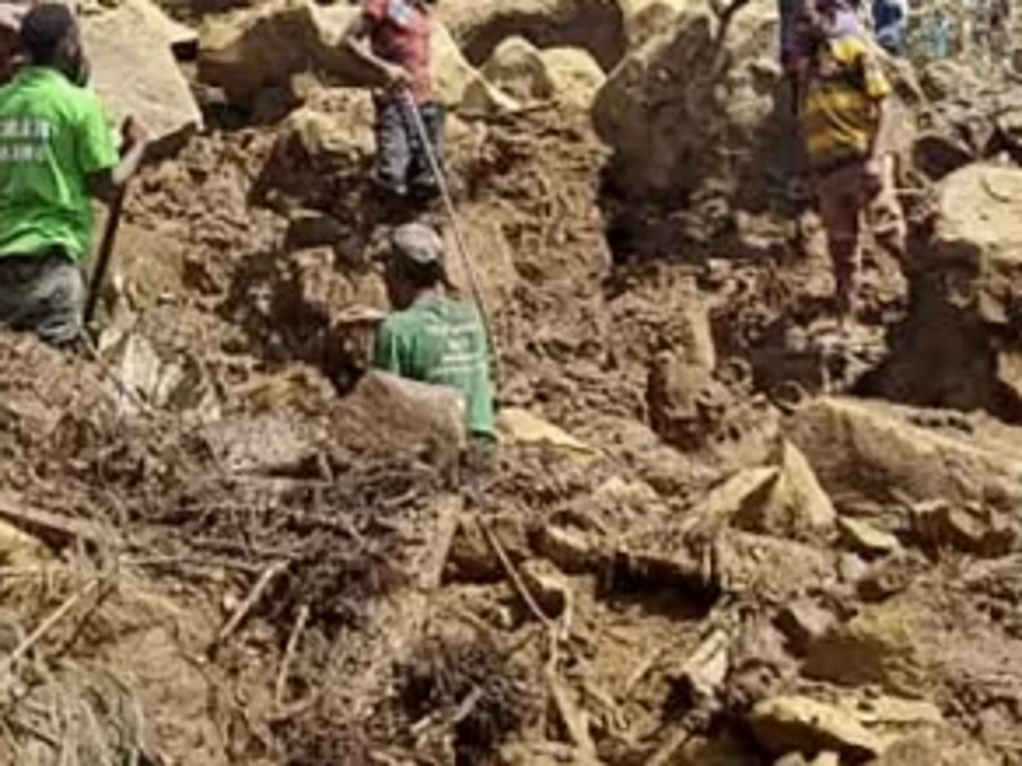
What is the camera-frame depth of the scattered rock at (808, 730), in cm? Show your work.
Opposite edges: (747, 723), (886, 735)
Real size parallel to the image plane ~ 24.1 cm
Size in the image = sqrt((886 - 747)**2 + (735 - 723)**2) = 140 px
Focal length ~ 2210 px
Distance = focal length * real size / size in the image = 2210 * 24.1 / 140 = 380.4 cm
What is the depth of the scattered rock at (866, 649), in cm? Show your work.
Opposite edges: (802, 657), (929, 657)
Real size parallel to the image plane ~ 23.1 cm
Size in the image = 929 - 802 = 127 px
Distance = focal length * real size / size in the image = 2210 * 23.1 / 127 = 402.0 cm
